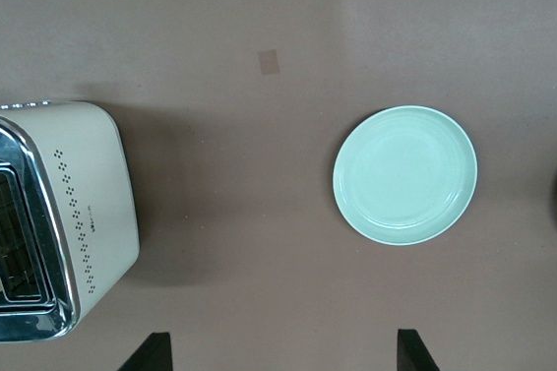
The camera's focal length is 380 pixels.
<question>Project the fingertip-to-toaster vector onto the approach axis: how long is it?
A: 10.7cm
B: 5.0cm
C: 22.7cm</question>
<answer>C</answer>
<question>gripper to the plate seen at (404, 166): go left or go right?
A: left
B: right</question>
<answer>B</answer>
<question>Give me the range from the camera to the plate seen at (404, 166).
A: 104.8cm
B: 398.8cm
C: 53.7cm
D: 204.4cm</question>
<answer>C</answer>
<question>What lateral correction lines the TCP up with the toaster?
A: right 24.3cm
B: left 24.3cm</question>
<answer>B</answer>
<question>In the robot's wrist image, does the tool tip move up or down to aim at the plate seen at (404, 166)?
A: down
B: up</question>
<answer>B</answer>
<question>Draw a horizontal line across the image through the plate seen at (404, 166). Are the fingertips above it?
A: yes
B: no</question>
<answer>B</answer>
